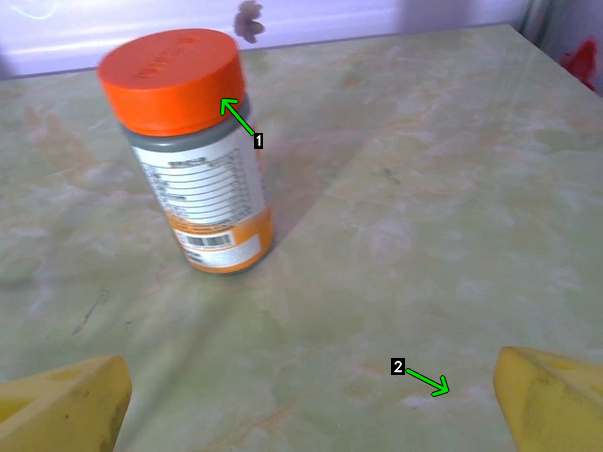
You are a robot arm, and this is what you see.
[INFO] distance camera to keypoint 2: 15.3 cm.
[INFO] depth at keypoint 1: 13.0 cm.
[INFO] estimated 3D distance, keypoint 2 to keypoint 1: 14.6 cm.
